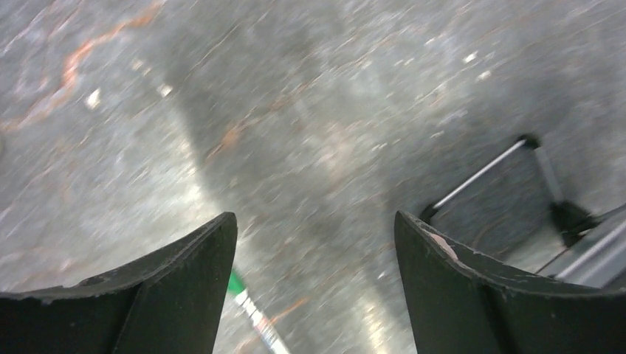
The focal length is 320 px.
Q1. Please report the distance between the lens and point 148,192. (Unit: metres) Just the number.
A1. 0.245

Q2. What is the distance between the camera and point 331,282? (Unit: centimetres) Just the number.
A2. 30.9

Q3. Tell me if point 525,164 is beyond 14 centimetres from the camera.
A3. yes

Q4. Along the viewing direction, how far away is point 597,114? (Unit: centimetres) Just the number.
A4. 36.0

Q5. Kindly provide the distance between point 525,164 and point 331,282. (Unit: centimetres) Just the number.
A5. 24.5

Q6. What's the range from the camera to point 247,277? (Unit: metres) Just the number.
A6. 0.283

